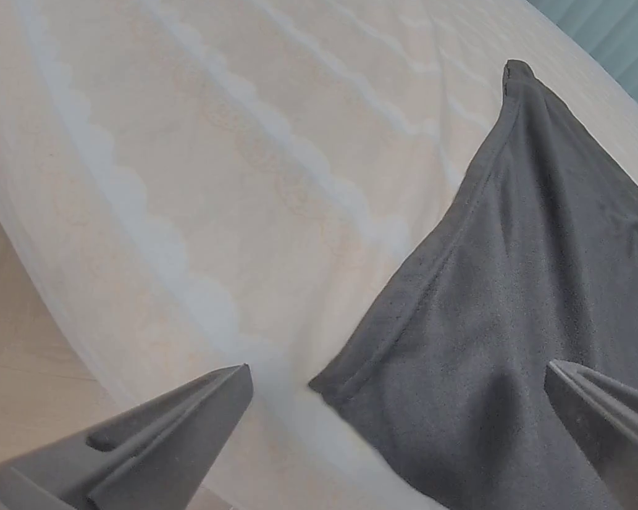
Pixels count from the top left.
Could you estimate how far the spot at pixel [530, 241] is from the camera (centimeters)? The spot at pixel [530, 241] sits about 15.8 centimeters away.
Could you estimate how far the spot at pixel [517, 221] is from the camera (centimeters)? The spot at pixel [517, 221] sits about 16.3 centimeters away.
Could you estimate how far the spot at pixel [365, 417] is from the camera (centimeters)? The spot at pixel [365, 417] sits about 10.7 centimeters away.
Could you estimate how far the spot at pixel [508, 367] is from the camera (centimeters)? The spot at pixel [508, 367] sits about 12.0 centimeters away.
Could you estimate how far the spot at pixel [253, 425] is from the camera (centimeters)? The spot at pixel [253, 425] sits about 10.3 centimeters away.
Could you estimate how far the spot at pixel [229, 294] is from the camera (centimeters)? The spot at pixel [229, 294] sits about 11.7 centimeters away.
